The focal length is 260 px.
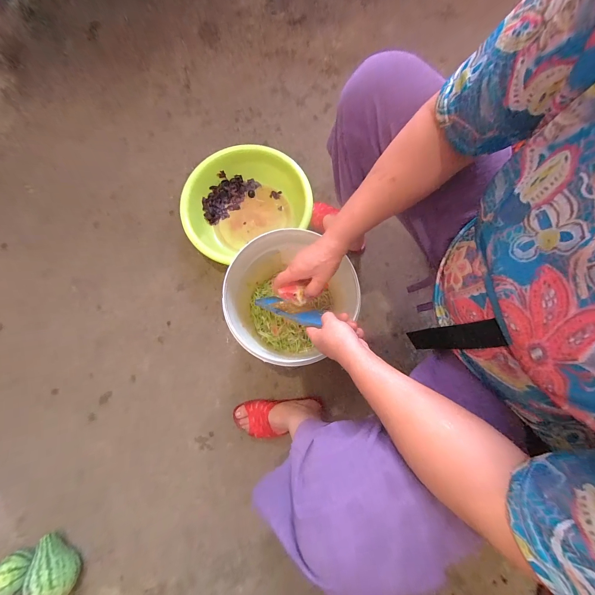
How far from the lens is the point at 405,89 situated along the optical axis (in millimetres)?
357

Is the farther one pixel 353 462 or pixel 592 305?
pixel 353 462

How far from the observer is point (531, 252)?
0.748ft

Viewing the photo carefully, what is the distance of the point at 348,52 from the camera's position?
86.5cm

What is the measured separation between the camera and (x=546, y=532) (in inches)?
6.72

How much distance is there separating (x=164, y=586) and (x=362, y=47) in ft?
5.31

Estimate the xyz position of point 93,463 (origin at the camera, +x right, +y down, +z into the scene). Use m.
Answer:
(-0.498, 0.404, 0.640)

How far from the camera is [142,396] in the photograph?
2.226ft

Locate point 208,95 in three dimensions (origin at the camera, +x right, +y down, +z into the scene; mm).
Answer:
(-285, -648, 841)

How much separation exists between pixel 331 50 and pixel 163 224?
771 millimetres

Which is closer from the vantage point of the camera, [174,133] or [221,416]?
[221,416]

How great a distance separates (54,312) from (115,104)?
64.7 centimetres

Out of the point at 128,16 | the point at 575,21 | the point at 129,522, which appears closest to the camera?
the point at 575,21

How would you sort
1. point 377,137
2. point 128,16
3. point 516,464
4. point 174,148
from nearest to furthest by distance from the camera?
point 516,464, point 377,137, point 174,148, point 128,16

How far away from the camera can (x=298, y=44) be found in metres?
0.87

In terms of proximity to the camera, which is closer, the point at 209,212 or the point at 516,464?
the point at 516,464

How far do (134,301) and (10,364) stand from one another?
354mm

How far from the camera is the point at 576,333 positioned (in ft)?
0.62

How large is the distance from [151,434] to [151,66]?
49.46 inches

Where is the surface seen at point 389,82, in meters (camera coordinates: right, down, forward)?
(0.126, -0.296, 0.361)

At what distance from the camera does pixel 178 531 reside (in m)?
0.60

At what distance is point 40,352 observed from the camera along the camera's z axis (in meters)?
0.69

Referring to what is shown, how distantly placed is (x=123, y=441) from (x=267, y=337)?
43.8cm
